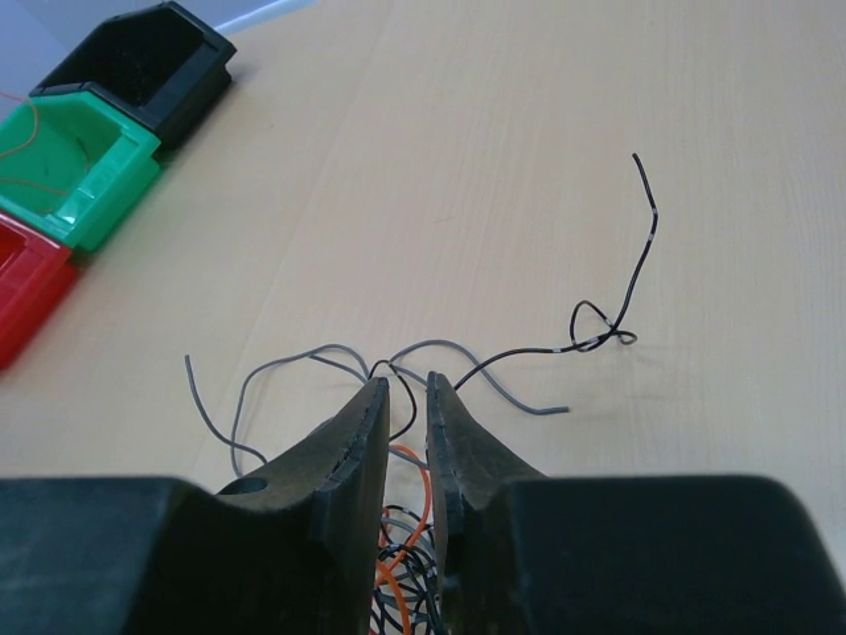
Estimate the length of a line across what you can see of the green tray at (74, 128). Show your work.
True span: about 11.9 cm
Edge pixels: (39, 229), (111, 108)
Span in pixels = sqrt((111 - 39)^2 + (229 - 108)^2) = 141 px
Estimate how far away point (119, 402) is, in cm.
33.0
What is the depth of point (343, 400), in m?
0.257
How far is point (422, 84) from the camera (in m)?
0.376
